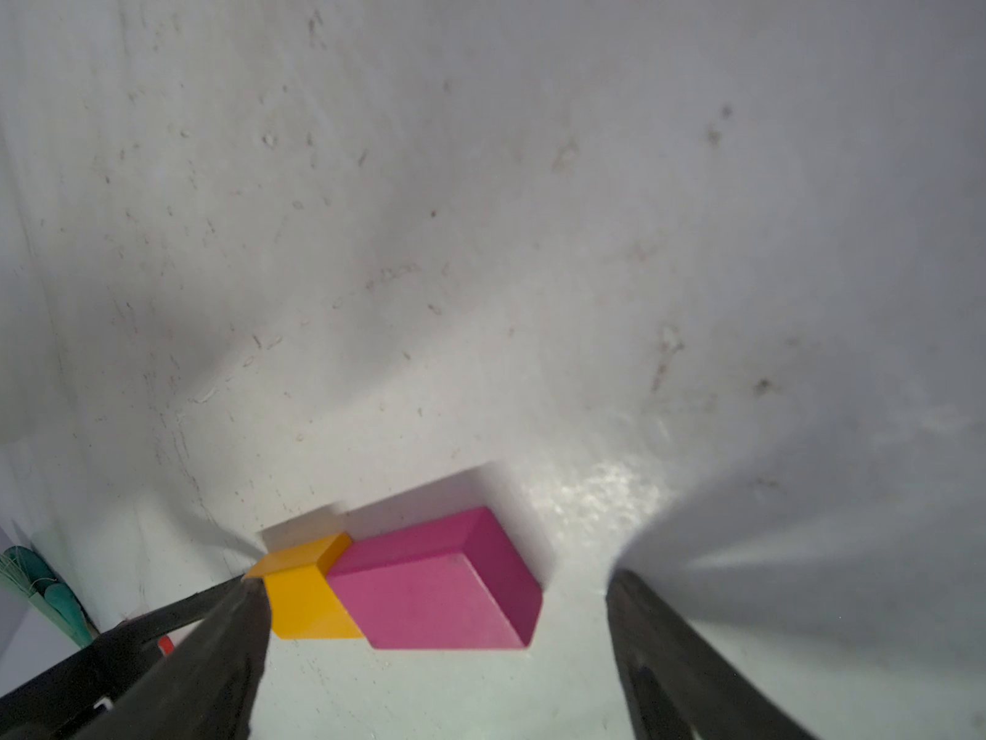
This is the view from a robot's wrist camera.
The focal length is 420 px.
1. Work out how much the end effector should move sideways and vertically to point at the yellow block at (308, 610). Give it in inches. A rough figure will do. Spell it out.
two inches to the left, two inches down
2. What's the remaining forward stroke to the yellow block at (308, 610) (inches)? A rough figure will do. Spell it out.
one inch
